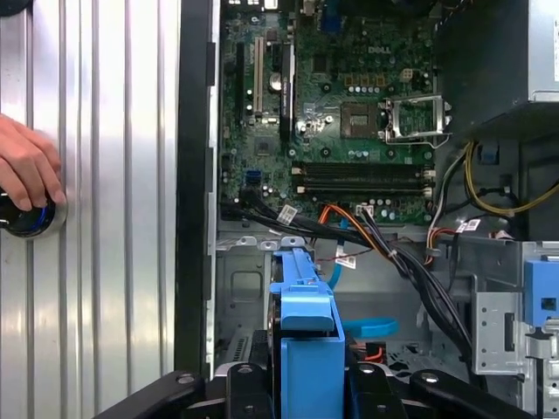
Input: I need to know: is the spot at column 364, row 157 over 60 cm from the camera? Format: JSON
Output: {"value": false}
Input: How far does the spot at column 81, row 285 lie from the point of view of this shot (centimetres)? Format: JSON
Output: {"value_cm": 41.9}
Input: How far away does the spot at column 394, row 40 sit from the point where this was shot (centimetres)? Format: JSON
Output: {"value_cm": 40.4}
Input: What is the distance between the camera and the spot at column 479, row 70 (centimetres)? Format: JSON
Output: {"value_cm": 32.5}
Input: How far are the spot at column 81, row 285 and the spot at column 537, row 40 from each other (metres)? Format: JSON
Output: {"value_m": 0.513}
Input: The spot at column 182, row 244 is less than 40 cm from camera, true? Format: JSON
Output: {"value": true}
